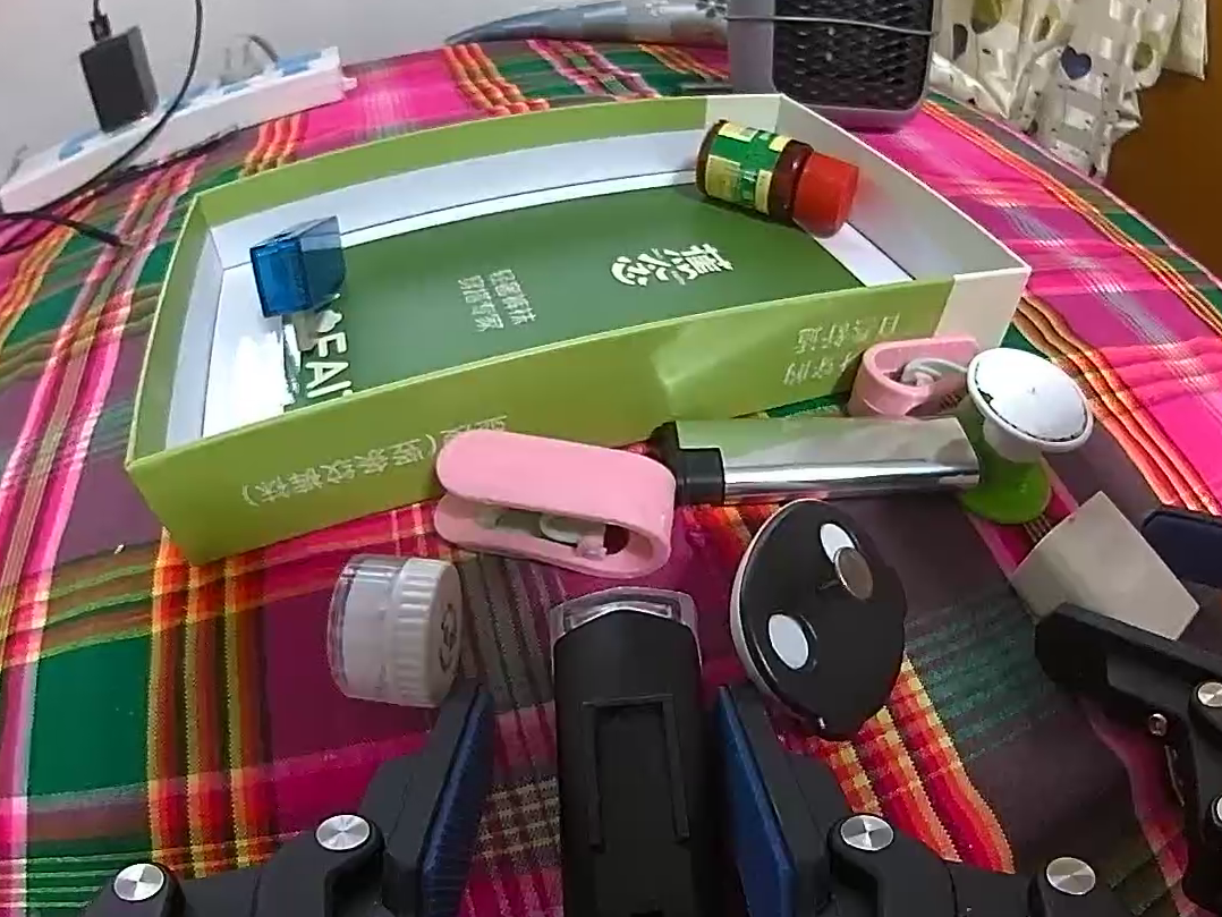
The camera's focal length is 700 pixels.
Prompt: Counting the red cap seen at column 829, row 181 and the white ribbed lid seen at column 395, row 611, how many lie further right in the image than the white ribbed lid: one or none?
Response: one

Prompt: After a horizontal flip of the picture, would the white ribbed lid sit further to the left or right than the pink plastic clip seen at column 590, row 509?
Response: right

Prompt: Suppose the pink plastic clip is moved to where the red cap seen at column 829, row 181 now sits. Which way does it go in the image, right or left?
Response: right

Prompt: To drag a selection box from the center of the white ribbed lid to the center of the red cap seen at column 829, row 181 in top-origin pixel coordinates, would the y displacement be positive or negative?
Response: negative

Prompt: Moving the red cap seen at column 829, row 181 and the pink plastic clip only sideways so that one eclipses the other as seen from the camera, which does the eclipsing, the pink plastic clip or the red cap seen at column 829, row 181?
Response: the pink plastic clip

